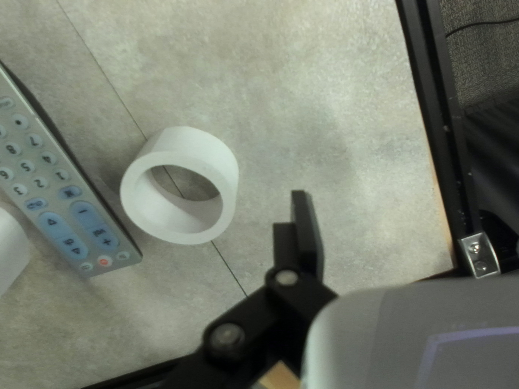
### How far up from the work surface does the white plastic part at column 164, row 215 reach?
41 mm.

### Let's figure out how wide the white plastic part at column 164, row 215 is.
62 mm.

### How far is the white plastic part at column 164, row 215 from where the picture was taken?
243 mm.

